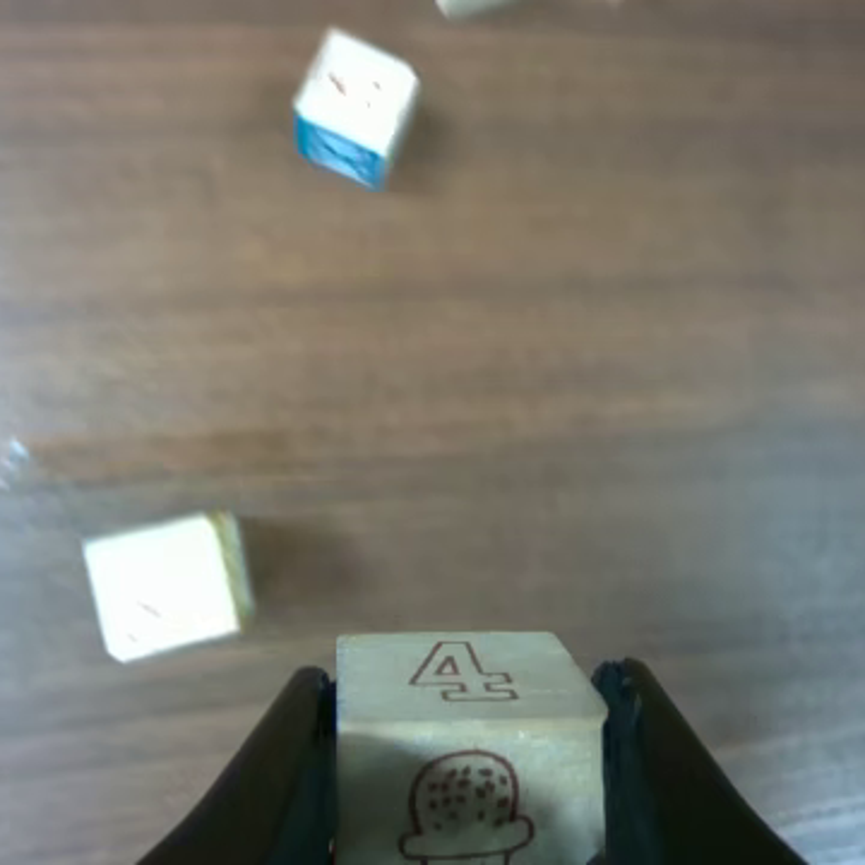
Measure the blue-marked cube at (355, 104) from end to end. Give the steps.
Actual size ≈ 4.0 cm
Edge pixels: (328, 166), (379, 52)
Size in the image = sqrt((379 - 328)^2 + (166 - 52)^2) = 125 px
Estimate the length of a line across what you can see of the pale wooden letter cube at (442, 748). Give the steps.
Actual size ≈ 2.7 cm
Edge pixels: (337, 748), (599, 748)
Size in the image = 599 - 337 = 262 px
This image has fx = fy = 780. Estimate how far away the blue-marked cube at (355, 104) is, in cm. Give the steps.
Depth = focal length * actual size / size in the image = 780 * 4.0 / 125 = 25.0 cm
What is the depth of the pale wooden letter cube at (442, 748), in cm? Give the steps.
Depth = focal length * actual size / size in the image = 780 * 2.7 / 262 = 8.0 cm
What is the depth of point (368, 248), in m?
0.271
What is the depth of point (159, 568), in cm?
19.3
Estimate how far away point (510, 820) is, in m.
0.082
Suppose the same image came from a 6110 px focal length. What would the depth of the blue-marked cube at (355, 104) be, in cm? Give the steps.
Depth = focal length * actual size / size in the image = 6110 * 4.0 / 125 = 195.5 cm
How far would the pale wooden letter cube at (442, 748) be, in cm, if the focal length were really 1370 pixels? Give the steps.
Depth = focal length * actual size / size in the image = 1370 * 2.7 / 262 = 14.1 cm
